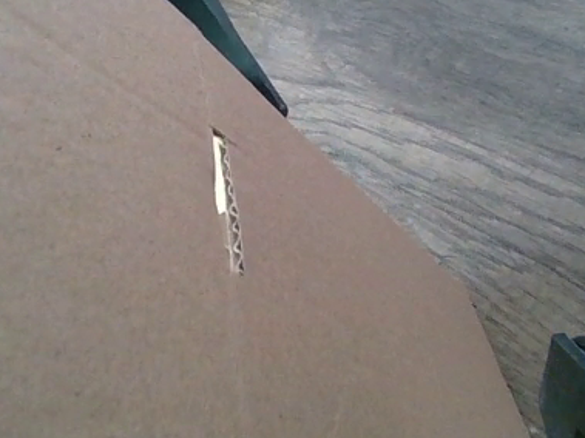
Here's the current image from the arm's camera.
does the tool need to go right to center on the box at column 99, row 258 Nope.
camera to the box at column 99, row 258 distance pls It's roughly 7.1cm from the lens.
